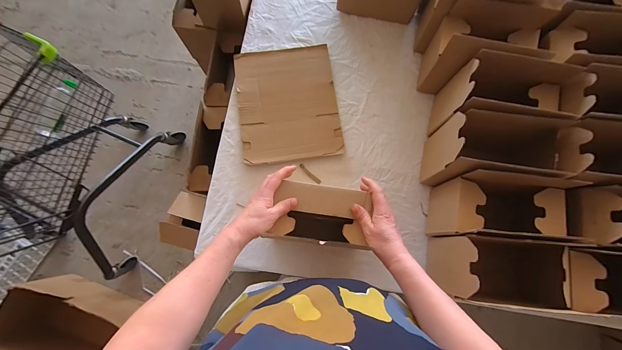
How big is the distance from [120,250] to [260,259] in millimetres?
1149

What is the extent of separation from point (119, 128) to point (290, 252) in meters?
1.330

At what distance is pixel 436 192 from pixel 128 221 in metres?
1.422

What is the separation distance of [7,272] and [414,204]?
1.792m

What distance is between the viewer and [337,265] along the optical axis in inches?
24.02

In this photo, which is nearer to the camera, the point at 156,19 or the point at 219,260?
the point at 219,260

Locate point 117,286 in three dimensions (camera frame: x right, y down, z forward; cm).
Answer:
(-90.9, 52.5, 129.7)

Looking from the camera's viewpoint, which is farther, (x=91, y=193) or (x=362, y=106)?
(x=91, y=193)

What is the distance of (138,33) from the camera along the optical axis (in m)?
1.528

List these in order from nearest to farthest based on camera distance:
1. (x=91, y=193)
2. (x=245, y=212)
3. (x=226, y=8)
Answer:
1. (x=245, y=212)
2. (x=226, y=8)
3. (x=91, y=193)

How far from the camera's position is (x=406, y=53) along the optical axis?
28.02 inches

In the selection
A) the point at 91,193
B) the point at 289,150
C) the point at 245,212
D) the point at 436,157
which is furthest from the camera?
the point at 91,193

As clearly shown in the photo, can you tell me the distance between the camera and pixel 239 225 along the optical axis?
1.415 feet

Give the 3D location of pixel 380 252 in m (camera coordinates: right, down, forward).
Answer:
(0.113, 0.125, 0.445)

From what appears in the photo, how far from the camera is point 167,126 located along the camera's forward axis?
150.6cm

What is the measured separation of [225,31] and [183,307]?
0.703 meters

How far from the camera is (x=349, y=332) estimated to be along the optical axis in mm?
283

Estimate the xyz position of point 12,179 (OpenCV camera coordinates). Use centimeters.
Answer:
(-109.6, 1.7, 101.2)

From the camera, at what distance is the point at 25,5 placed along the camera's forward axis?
1606 millimetres

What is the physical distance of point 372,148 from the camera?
0.665 metres

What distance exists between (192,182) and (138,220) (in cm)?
86.5

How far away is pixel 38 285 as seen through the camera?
1.159 m

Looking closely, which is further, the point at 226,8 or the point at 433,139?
the point at 226,8
